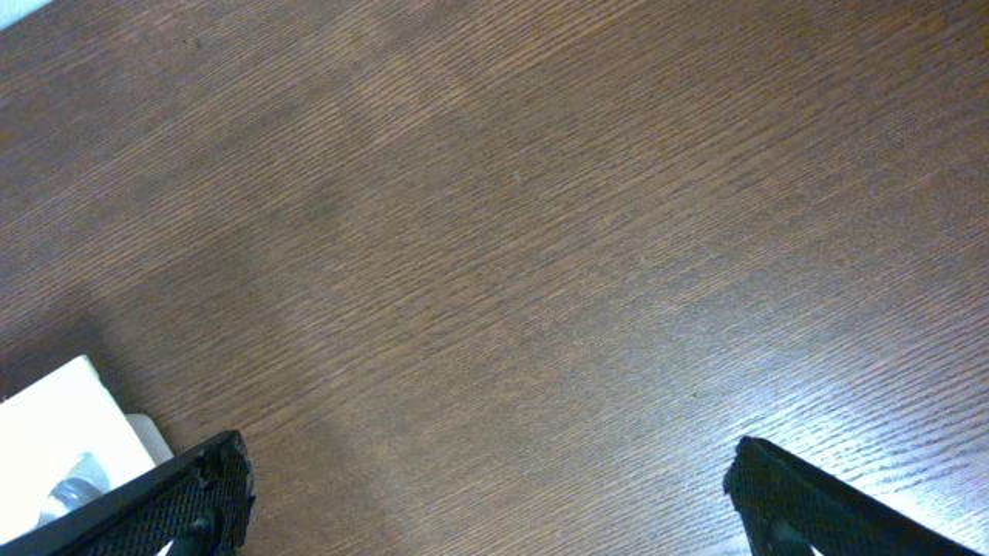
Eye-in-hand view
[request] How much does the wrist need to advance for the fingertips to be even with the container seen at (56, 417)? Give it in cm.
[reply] 8.7 centimetres
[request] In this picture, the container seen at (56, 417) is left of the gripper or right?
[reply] left
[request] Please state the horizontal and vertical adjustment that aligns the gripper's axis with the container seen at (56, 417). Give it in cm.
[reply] left by 17.8 centimetres / down by 6.6 centimetres
